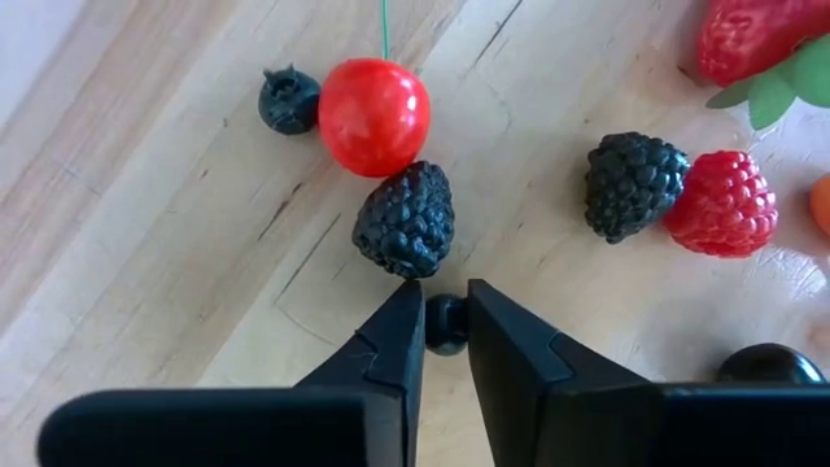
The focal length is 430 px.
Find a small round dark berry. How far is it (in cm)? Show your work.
Pixel: (446, 322)
Endpoints: (446, 293), (446, 356)
Span in pixels = 356 - 293 = 63 px
Real span ≈ 1.6 cm
Depth = focal length · real span / span in pixels = 430 · 1.6 / 63 = 10.9 cm
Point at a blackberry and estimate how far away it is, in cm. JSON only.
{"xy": [407, 217], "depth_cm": 9.1}
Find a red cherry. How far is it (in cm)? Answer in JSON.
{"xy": [374, 116], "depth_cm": 8.9}
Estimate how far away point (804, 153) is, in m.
0.122
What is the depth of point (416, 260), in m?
0.093
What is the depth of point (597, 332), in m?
0.119
